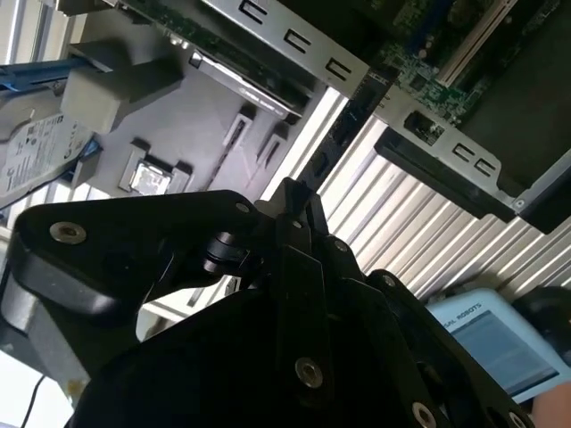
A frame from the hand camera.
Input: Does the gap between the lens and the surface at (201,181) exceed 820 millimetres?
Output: No.
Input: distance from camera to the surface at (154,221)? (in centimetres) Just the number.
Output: 9.0
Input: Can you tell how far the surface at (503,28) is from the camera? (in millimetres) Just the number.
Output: 283
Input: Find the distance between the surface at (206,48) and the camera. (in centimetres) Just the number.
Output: 24.0
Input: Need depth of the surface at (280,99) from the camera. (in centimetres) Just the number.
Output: 25.3
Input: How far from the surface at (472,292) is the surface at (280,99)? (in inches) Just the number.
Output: 12.3
